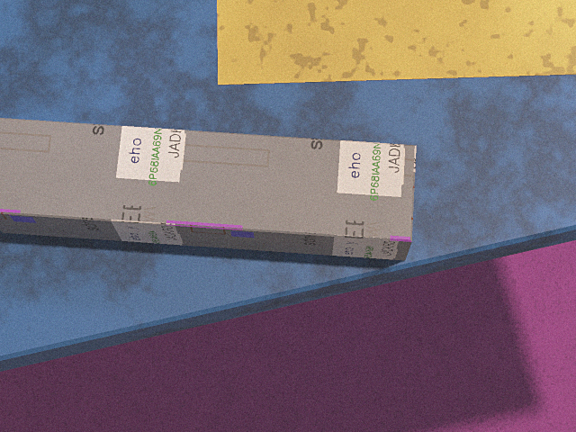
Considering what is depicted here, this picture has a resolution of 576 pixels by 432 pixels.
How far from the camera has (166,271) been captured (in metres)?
0.585

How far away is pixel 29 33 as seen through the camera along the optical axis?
62.1 centimetres

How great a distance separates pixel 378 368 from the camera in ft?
4.198

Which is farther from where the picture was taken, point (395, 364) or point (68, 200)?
point (395, 364)

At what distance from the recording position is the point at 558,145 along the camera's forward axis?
0.601 m

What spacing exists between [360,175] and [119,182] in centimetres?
11.3

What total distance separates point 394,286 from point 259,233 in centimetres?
76.3

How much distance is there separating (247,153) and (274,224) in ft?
0.122

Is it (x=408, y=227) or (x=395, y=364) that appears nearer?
(x=408, y=227)

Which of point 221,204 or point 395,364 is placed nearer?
point 221,204

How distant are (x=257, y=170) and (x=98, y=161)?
0.247 feet

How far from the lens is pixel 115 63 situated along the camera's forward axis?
24.25 inches

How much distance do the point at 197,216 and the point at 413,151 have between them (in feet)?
0.348

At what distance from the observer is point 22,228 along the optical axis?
1.899 feet

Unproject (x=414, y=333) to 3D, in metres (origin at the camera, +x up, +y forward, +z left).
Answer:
(-0.127, 1.290, -0.137)

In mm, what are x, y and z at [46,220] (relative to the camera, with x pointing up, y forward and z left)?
(-2, 562, 114)

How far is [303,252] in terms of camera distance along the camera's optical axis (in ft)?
1.916

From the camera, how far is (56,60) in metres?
0.617

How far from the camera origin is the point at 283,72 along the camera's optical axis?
0.613m

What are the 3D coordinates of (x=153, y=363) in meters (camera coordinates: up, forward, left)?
(-0.159, 1.283, 0.145)

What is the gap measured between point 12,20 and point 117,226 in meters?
0.139
